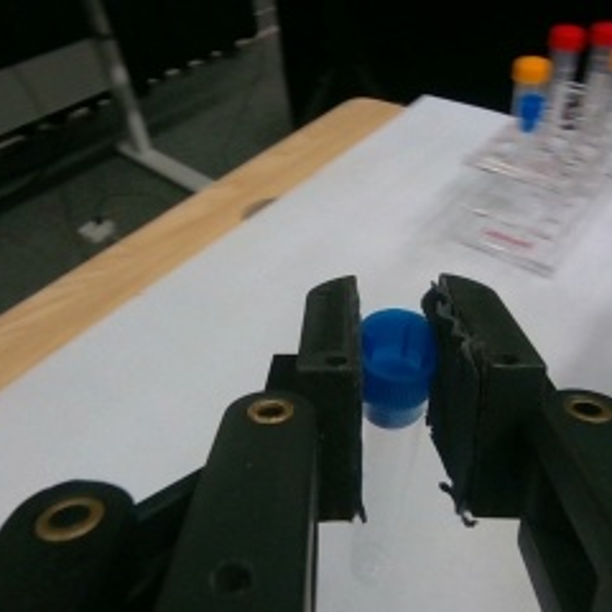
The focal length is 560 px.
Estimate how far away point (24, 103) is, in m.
1.534
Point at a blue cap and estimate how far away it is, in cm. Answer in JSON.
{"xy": [396, 365], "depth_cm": 9.0}
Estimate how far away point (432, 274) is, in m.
0.411
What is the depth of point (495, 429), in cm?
7.6
